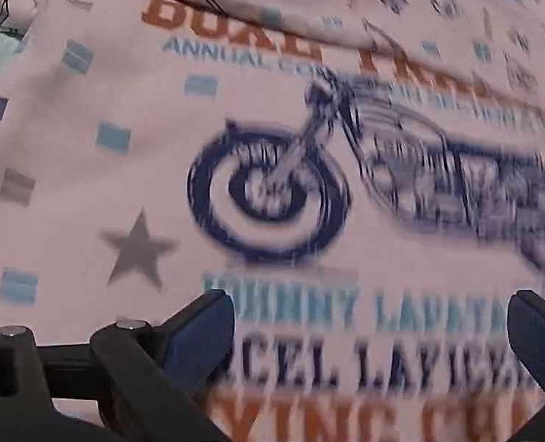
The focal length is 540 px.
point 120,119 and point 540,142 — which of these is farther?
point 540,142

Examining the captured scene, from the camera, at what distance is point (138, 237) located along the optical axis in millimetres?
179

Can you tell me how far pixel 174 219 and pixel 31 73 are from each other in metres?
0.08

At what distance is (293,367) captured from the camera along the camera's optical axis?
17.3 centimetres

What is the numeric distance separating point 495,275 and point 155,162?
141 mm

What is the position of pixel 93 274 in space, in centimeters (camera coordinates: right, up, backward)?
(-5.8, -1.8, -16.9)

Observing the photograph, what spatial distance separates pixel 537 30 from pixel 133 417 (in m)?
0.34

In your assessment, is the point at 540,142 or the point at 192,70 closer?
the point at 192,70

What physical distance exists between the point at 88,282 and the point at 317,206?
0.09 metres

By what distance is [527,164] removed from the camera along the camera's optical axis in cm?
24.6

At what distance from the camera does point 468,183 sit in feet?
0.75

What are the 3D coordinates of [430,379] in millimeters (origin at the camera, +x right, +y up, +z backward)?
(54, -57, -181)

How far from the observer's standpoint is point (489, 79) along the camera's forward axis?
0.27m

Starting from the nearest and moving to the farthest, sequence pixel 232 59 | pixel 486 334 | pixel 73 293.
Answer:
pixel 73 293
pixel 486 334
pixel 232 59

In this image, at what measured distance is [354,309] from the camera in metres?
0.19

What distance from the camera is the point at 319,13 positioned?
0.26 m

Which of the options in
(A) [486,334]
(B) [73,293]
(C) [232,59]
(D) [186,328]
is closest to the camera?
(D) [186,328]

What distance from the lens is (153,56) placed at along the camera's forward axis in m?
0.21

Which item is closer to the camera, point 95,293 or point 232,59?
point 95,293

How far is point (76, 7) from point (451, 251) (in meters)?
0.18

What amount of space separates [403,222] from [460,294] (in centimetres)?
3.6

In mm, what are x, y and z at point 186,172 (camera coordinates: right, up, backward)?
(-31, 17, -195)

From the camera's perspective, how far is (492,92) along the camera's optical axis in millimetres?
266
